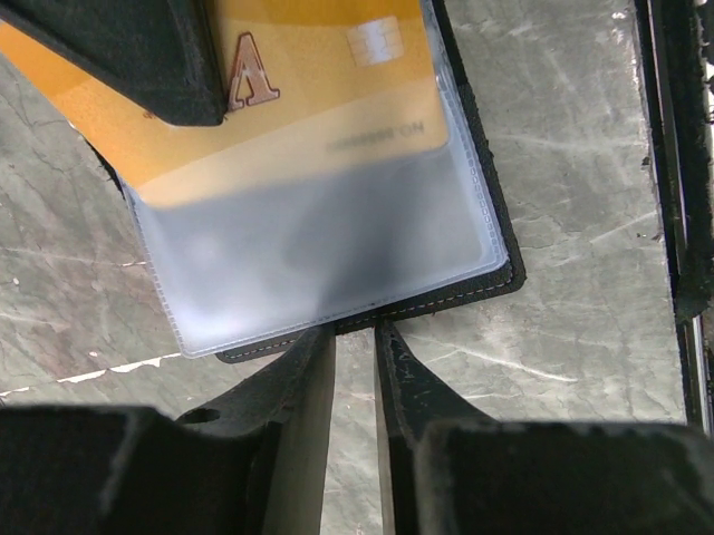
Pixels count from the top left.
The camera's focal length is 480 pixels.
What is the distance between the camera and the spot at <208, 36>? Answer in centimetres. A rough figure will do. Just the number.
10
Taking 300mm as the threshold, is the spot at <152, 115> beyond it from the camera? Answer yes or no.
no
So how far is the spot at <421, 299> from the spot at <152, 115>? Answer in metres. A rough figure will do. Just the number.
0.09
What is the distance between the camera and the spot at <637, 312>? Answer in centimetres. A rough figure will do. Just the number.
13
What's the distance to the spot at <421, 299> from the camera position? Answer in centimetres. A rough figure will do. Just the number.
14
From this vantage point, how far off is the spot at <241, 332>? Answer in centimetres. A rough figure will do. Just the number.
15
